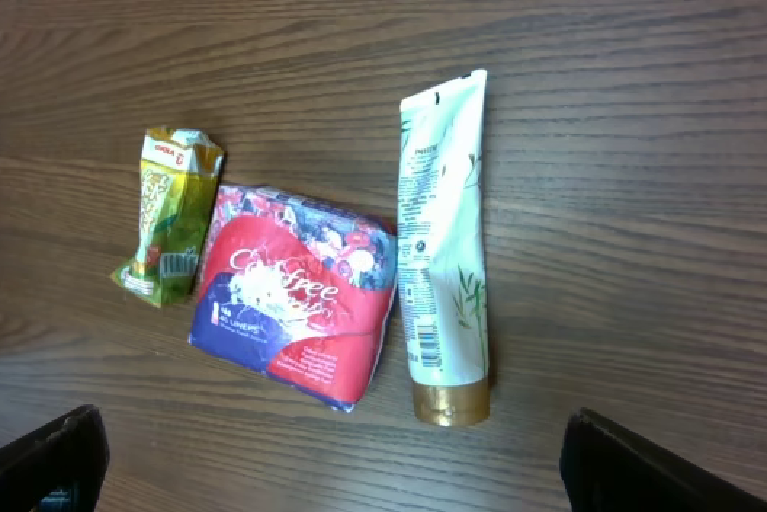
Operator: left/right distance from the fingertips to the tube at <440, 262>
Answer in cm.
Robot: 6.4 centimetres right
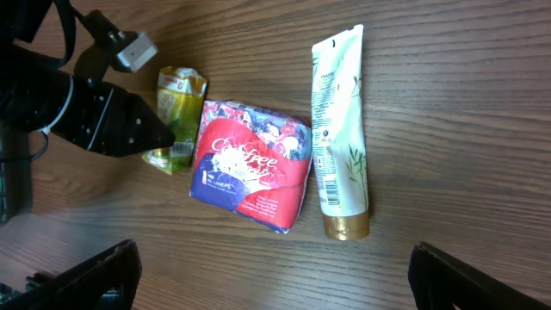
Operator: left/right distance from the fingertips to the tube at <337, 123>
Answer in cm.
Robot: 6.2 centimetres right
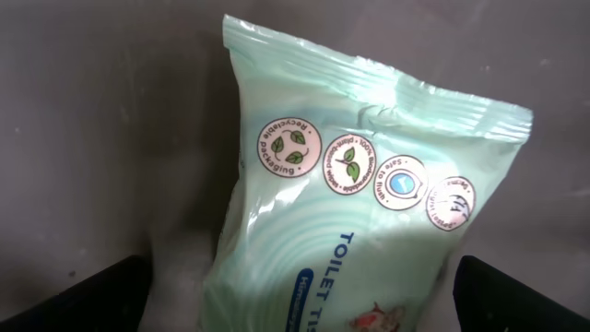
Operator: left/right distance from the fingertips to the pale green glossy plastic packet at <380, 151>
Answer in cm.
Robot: 2.2 centimetres right
